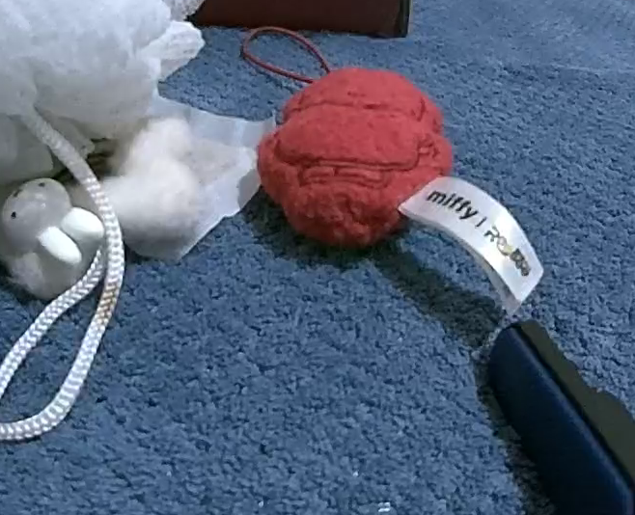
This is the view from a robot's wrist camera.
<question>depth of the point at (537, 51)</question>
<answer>26.6 cm</answer>
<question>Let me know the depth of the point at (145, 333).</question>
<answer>11.1 cm</answer>
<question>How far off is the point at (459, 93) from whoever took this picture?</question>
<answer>21.4 cm</answer>
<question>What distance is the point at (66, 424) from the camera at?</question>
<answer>9.2 cm</answer>
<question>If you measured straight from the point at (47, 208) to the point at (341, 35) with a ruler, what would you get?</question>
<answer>18.4 cm</answer>
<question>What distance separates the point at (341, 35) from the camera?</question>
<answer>25.4 cm</answer>
